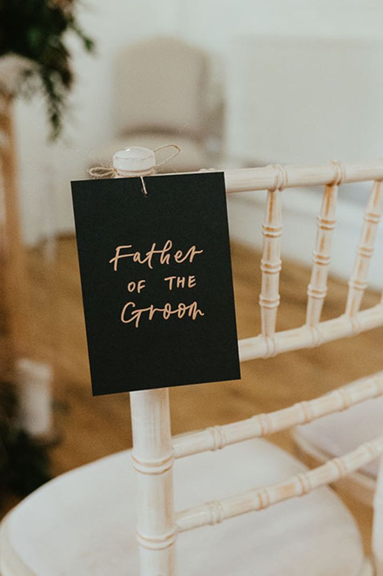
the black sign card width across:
158 millimeters
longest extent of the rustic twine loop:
96 millimeters
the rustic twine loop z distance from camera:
1046 millimeters
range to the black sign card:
1052 millimeters
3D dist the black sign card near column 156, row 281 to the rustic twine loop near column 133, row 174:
115 millimeters
